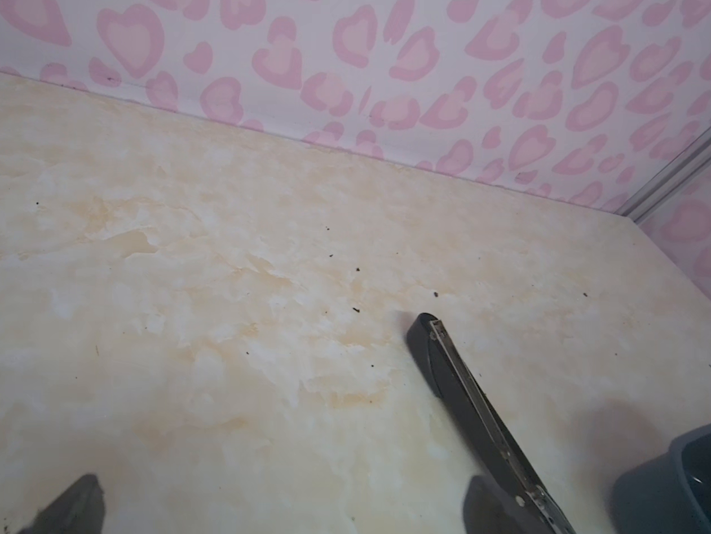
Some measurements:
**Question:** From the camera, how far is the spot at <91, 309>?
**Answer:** 24.3 centimeters.

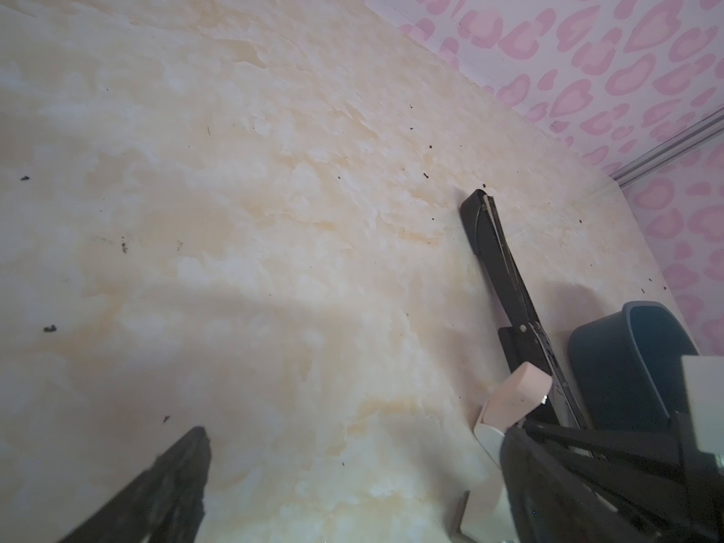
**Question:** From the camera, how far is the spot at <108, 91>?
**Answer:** 19.0 centimeters.

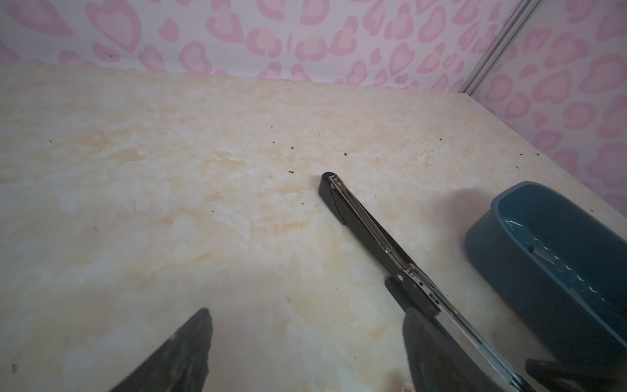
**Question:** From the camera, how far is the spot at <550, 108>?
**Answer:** 55.3 centimeters.

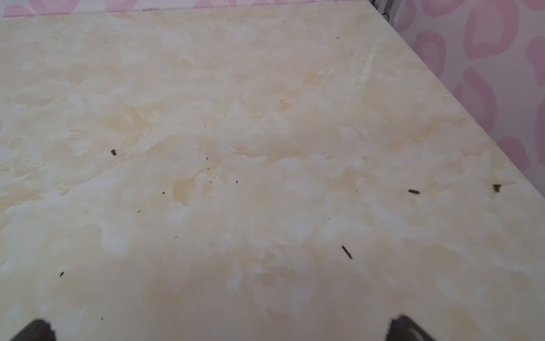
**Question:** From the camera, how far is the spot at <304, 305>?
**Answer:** 19.5 centimeters.

